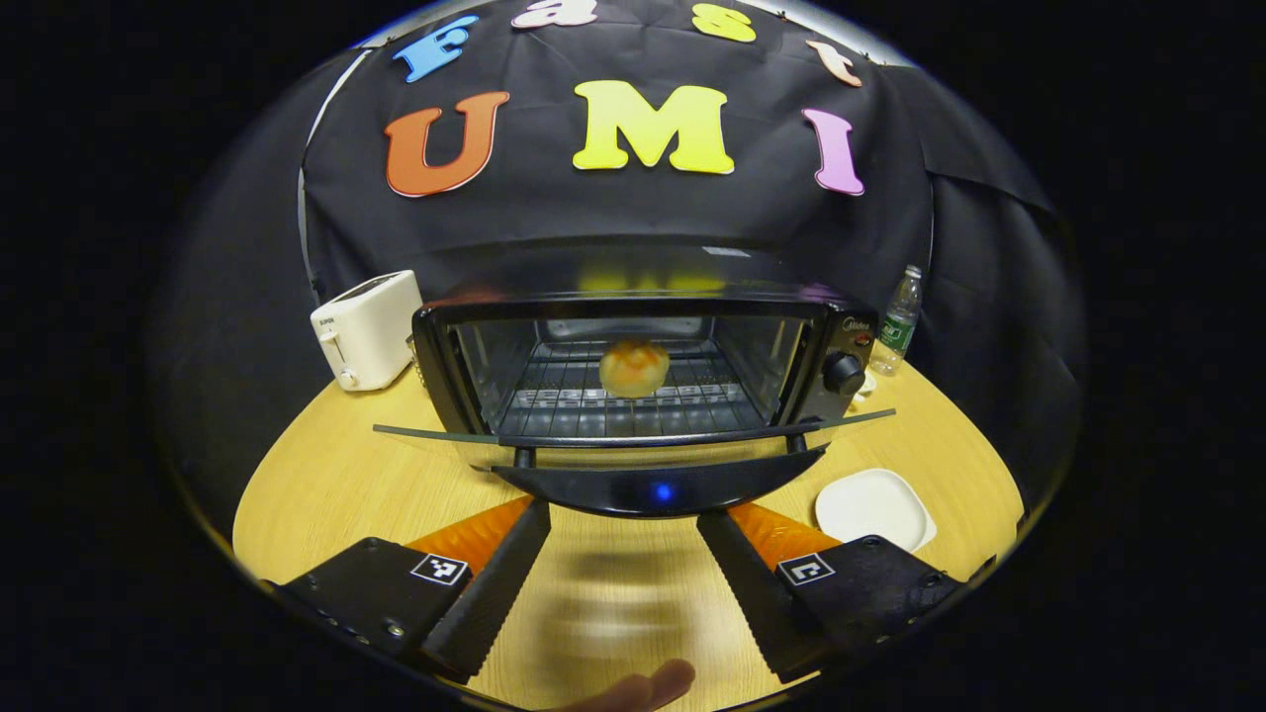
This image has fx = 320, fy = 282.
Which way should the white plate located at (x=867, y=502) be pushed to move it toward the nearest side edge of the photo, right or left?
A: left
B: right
B
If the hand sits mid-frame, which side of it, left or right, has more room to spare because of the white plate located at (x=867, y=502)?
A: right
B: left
B
